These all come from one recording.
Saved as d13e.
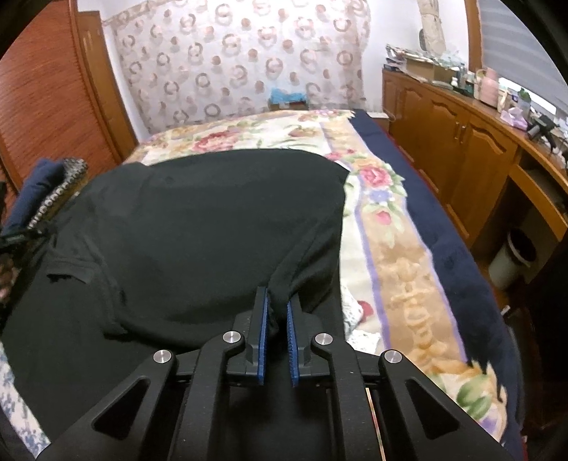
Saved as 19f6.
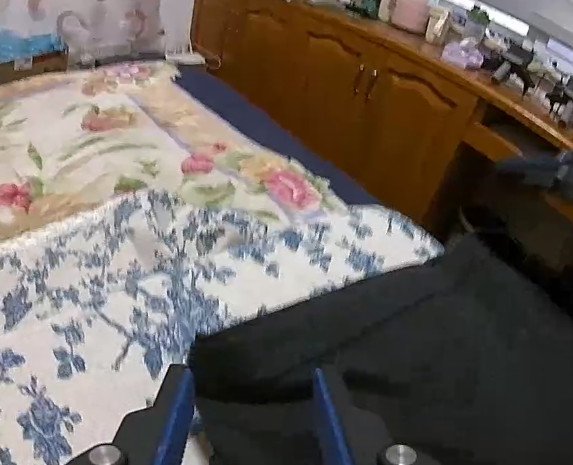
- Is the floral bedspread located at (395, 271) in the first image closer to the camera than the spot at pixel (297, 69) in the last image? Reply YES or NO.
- YES.
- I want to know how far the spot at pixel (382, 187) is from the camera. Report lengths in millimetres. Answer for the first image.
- 643 mm.
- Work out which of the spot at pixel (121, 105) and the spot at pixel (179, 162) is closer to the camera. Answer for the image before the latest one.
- The spot at pixel (179, 162).
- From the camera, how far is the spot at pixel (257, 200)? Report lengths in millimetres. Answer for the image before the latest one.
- 185 mm.
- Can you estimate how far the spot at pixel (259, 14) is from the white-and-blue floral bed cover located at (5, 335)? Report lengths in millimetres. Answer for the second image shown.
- 1738 mm.
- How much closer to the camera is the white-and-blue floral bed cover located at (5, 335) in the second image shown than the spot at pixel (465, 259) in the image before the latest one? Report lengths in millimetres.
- 245 mm.
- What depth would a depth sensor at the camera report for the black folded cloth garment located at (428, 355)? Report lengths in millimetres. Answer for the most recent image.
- 179 mm.
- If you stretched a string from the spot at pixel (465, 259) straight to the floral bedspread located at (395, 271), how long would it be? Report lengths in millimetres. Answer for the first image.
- 217 mm.
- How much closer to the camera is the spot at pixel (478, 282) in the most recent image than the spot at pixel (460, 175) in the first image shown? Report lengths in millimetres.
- 686 mm.
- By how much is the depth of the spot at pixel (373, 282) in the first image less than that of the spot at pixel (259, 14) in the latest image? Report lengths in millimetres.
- 1177 mm.
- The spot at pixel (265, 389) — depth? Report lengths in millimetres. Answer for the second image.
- 157 mm.
